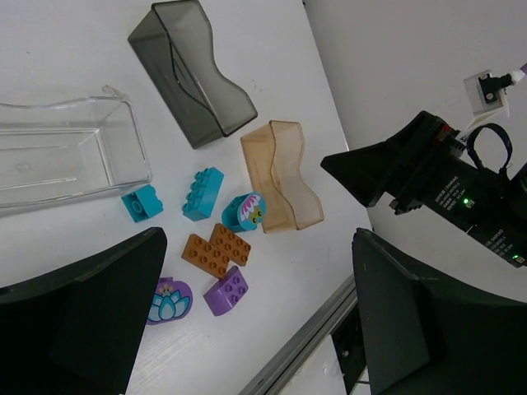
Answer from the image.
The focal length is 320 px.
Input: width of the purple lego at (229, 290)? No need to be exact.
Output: 34mm.
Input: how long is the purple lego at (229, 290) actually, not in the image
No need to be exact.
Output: 55mm.
